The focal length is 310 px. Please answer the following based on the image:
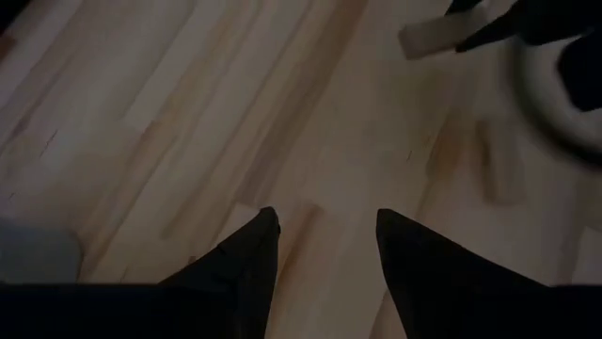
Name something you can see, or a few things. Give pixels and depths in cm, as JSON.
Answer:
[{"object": "held block", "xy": [433, 38], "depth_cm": 24.1}]

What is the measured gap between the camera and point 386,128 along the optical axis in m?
0.266

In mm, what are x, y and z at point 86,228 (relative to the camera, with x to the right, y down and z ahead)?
(-166, 43, 230)

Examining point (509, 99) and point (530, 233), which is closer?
point (530, 233)

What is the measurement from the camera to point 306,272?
0.765 feet

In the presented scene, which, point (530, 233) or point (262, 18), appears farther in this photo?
point (262, 18)

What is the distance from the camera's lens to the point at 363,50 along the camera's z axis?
0.931 feet

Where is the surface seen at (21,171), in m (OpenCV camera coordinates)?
(-0.222, 0.000, 0.237)

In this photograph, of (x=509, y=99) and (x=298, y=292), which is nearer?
(x=298, y=292)

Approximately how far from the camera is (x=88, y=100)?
25.4 cm

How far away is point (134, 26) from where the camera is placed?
0.899 feet

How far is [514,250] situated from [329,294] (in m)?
0.157

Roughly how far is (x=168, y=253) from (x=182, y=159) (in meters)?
0.074

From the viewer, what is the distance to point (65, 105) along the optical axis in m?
0.252

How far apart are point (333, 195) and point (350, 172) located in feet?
0.079

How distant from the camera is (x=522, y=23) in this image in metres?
0.186

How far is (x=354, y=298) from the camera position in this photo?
0.231 meters

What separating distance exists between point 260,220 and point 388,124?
0.203 m
